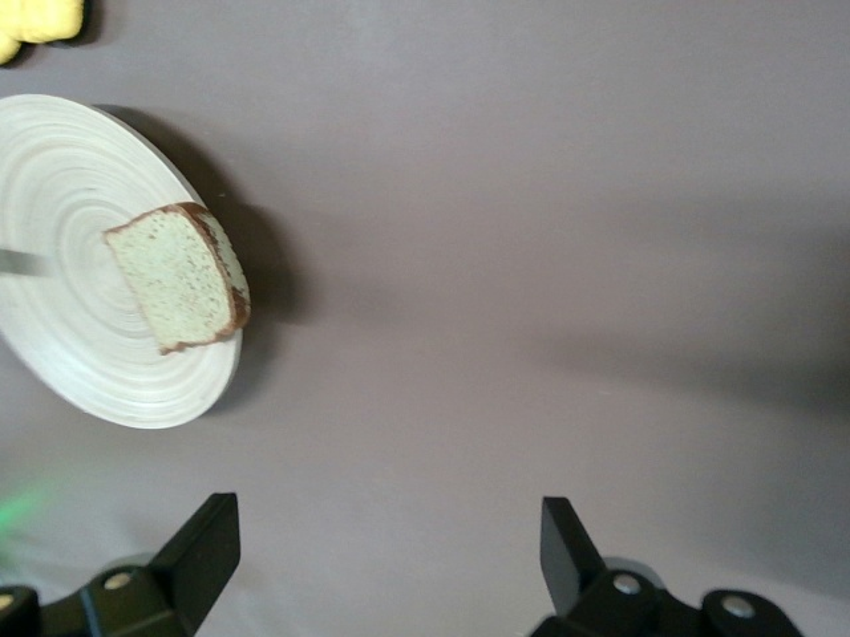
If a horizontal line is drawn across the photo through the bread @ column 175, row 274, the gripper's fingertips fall below it.
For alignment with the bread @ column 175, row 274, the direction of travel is left.
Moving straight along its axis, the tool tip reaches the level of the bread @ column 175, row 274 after 23.8 cm.
